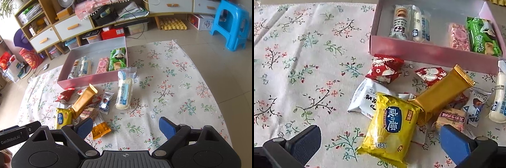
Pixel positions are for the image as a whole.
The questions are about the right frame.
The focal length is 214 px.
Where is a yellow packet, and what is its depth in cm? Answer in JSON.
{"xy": [392, 127], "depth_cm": 25.5}
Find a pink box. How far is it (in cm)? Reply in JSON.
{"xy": [427, 52], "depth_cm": 34.1}
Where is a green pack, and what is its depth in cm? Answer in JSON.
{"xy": [481, 36], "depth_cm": 35.8}
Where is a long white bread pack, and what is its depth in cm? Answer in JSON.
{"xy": [505, 95], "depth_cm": 29.8}
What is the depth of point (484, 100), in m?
0.300
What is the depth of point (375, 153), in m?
0.243
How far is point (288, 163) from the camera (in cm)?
7.4
